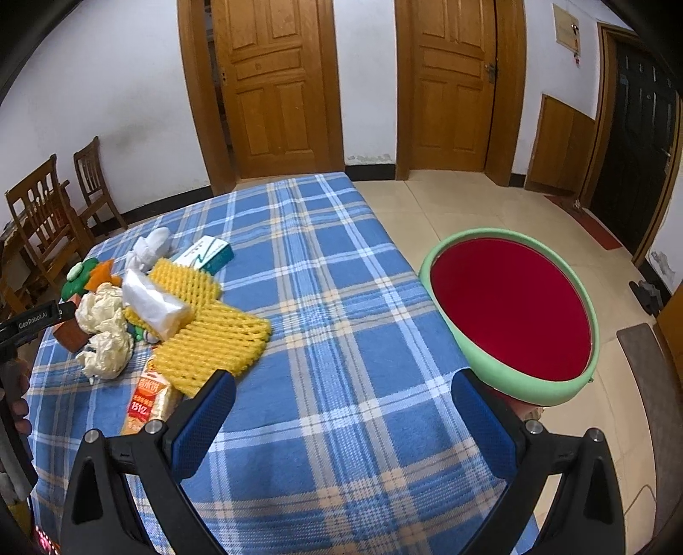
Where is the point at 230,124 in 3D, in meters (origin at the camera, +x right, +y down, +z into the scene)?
(-0.870, -1.342, 1.580)

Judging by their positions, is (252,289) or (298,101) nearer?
(252,289)

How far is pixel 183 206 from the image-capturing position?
1727 millimetres

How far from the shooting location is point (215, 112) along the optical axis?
1372 millimetres

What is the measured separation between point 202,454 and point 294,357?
0.115 meters

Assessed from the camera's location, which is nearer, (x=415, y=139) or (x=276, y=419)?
(x=276, y=419)

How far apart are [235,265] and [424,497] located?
0.266m

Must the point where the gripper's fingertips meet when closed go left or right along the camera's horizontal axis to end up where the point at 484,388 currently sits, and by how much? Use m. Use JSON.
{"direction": "right", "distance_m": 0.054}

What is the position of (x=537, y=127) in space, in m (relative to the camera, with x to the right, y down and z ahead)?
(1.511, -1.319, 1.278)

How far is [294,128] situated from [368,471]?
202.5 centimetres

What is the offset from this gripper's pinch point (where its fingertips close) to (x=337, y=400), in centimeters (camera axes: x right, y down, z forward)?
(-0.4, 3.0, 3.0)

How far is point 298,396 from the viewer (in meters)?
0.163

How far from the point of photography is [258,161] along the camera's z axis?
1810mm

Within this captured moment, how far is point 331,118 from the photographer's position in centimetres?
138.0

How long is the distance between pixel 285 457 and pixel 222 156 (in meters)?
2.057

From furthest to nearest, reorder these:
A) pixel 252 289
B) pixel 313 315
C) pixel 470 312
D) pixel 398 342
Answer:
pixel 470 312
pixel 252 289
pixel 313 315
pixel 398 342

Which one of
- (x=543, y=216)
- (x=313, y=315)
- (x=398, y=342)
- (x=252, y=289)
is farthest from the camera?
(x=543, y=216)

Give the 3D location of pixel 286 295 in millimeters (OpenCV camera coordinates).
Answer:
(-50, -1, 228)

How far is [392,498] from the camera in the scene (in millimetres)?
113

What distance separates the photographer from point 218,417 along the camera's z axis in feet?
0.292

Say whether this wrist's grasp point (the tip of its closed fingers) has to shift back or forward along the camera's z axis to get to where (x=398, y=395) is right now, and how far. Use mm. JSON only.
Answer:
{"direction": "forward", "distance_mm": 30}

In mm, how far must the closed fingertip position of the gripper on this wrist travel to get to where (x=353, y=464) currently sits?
61

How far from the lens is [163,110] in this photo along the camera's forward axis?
1.132 m

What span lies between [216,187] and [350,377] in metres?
1.976

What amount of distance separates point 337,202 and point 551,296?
0.337m

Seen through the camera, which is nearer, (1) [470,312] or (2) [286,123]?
(1) [470,312]

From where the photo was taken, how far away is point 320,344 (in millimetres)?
190
